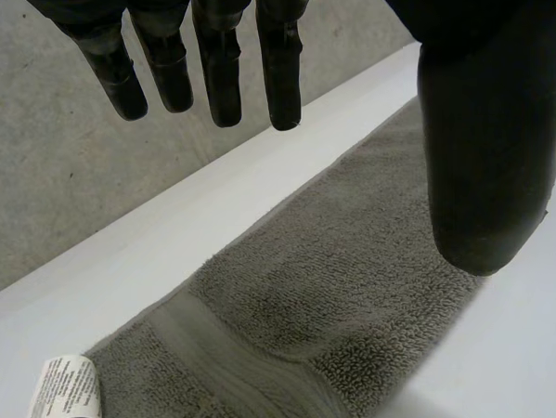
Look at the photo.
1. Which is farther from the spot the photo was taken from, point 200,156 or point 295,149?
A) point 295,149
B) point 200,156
B
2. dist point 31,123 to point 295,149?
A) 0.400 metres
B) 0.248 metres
A
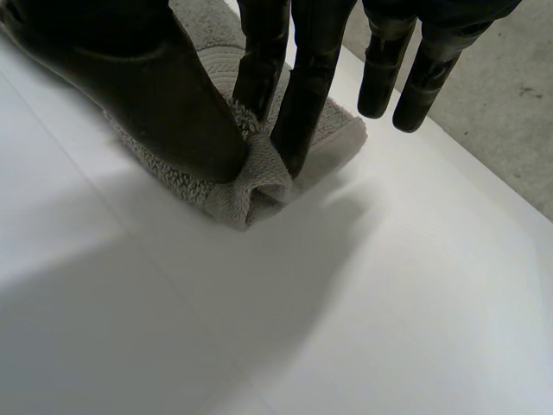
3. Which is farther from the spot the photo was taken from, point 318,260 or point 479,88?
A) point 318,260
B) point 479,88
B
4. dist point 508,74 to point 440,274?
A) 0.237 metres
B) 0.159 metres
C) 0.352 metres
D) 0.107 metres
C
